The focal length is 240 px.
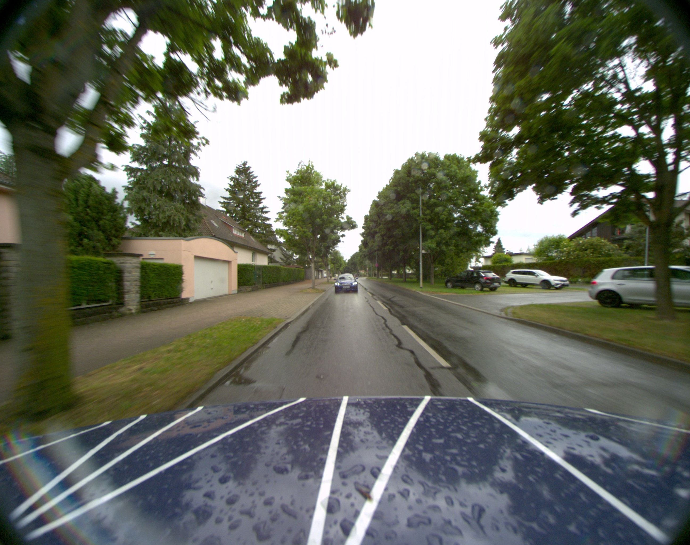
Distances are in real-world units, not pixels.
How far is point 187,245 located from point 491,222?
69.7ft

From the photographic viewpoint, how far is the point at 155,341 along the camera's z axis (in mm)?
5674

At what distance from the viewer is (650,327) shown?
19.0 feet

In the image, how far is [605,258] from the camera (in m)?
25.9

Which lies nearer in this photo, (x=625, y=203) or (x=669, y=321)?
(x=669, y=321)

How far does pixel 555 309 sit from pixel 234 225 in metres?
31.4

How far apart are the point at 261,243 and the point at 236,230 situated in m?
7.83

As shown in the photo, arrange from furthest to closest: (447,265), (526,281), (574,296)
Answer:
(447,265) → (526,281) → (574,296)

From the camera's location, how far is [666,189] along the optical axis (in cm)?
576

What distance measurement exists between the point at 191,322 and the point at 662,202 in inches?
526

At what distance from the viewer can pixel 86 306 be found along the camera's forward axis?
699 centimetres

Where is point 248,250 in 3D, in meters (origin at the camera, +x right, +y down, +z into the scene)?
(-12.88, -3.28, 31.89)

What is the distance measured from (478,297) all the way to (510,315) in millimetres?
5211

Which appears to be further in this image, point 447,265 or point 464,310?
point 447,265

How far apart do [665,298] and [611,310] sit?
3.01 metres

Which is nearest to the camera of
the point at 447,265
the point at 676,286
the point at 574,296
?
the point at 676,286

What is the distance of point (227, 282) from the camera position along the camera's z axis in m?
17.0

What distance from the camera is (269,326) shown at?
23.3ft

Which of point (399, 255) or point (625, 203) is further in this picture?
point (399, 255)

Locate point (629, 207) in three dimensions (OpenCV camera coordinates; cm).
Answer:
(758, -181, 649)

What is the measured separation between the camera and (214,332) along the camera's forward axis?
6.48 meters

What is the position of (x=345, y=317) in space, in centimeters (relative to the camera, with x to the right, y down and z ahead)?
(-2, 155, 894)

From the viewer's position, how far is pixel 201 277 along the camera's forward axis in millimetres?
13477
